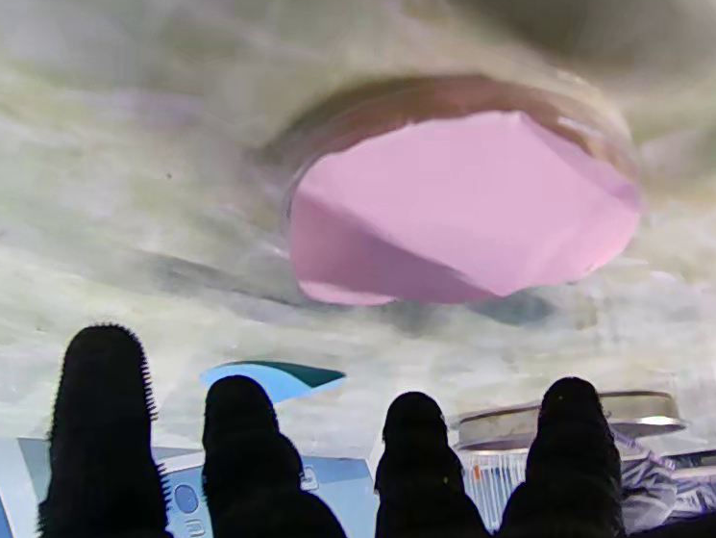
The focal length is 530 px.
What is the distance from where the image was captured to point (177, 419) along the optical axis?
0.408 meters

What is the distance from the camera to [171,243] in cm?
15.7

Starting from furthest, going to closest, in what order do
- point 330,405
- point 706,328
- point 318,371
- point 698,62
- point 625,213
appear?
point 330,405, point 318,371, point 706,328, point 625,213, point 698,62

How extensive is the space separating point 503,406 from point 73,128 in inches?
13.95

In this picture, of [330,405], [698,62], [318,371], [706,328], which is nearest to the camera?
[698,62]

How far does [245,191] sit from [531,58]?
74 millimetres

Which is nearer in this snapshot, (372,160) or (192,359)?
(372,160)

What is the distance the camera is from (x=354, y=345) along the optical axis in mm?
249

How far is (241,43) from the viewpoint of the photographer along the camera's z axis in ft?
0.295

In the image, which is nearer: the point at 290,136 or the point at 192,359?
the point at 290,136

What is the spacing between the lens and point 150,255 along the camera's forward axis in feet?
0.536

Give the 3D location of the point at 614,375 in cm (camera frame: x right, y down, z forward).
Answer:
(16.1, 6.7, 31.7)

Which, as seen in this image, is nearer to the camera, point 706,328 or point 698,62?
point 698,62

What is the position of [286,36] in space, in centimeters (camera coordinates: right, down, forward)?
(-1.2, -3.9, 8.8)

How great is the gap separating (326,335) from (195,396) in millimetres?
145

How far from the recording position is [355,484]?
74.7cm

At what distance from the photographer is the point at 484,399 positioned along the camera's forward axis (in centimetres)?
37.0

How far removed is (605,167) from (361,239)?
0.186 ft

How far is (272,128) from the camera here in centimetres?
11.0

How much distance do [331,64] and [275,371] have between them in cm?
21.1

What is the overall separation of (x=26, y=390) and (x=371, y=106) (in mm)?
303

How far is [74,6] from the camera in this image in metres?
0.084

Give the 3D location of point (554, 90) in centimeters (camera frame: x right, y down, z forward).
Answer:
(3.8, -3.4, 9.7)
